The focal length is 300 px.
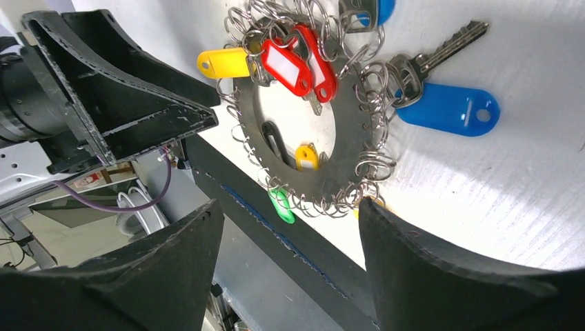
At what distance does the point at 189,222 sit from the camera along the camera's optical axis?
0.352ft

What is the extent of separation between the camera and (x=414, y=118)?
5.95 inches

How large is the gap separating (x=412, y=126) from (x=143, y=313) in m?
0.14

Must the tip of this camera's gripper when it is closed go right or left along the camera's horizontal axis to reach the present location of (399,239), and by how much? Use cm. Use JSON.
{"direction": "right", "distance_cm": 3.4}

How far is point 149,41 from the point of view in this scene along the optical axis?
1.172 feet

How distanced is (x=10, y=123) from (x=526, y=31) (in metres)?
0.30

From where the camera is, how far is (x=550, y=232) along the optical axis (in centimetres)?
13.2

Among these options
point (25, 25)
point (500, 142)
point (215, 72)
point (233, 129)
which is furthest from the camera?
point (233, 129)

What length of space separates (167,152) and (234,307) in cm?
44.5

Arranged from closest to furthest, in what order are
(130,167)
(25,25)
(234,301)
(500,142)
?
(500,142)
(25,25)
(234,301)
(130,167)

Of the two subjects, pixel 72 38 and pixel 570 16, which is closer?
pixel 570 16

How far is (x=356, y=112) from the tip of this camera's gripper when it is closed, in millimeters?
68

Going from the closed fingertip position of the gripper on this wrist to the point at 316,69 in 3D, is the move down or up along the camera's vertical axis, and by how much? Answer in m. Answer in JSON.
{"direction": "up", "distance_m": 0.077}

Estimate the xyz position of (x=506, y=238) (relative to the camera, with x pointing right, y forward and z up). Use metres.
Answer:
(0.107, 0.148, -0.036)

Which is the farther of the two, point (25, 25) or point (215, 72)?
point (215, 72)

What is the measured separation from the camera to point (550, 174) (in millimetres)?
123

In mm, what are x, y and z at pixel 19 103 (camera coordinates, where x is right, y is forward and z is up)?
(-190, 205, 45)

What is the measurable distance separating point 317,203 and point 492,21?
16.3cm

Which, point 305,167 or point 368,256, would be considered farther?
point 305,167

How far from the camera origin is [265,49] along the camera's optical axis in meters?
0.20

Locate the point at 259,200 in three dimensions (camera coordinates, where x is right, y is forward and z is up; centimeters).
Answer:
(-3.8, 34.1, -3.7)

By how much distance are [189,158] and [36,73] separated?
10.67 inches

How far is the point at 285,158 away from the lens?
0.26 metres

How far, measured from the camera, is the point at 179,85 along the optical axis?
272 mm

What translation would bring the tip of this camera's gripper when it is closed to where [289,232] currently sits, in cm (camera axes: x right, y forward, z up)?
(-0.3, 17.6, -5.3)

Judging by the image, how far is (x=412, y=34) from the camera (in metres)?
0.14

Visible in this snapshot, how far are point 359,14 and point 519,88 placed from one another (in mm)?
79
